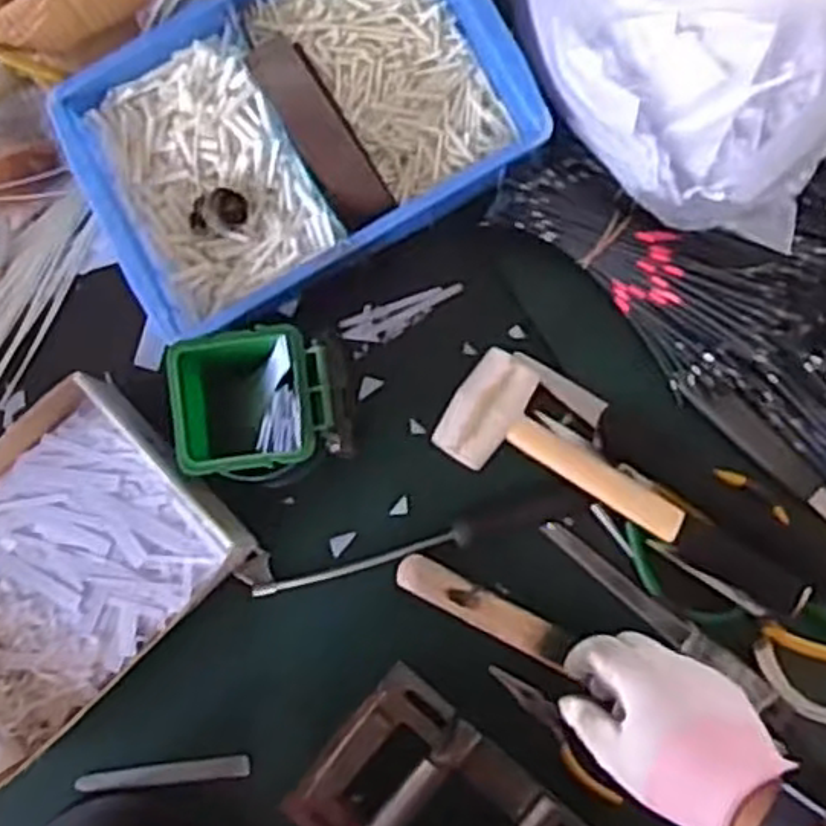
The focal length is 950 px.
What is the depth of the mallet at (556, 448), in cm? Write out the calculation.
Edges: (437, 422), (685, 515)
Physical size ~ 17.9 cm
Size in the image = sqrt((685 - 437)**2 + (515 - 422)**2) = 265 px
Distance from the camera = focal length * physical size / size in the image = 950 * 17.9 / 265 = 64.2 cm
